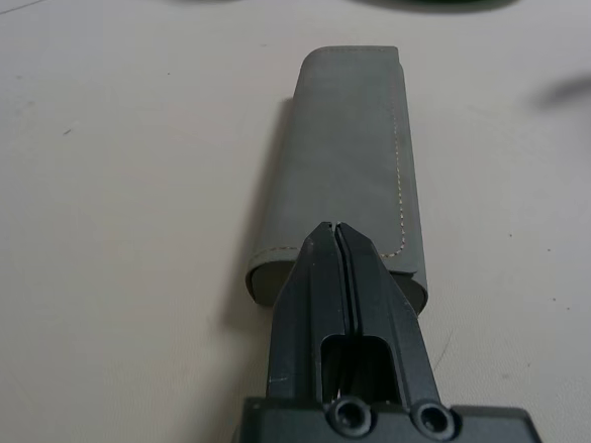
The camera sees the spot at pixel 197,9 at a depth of 352 mm.
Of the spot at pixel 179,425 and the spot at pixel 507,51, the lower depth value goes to the spot at pixel 179,425.
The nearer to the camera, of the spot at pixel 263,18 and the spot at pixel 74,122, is the spot at pixel 74,122.
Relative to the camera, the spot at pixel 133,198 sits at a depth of 185 mm.
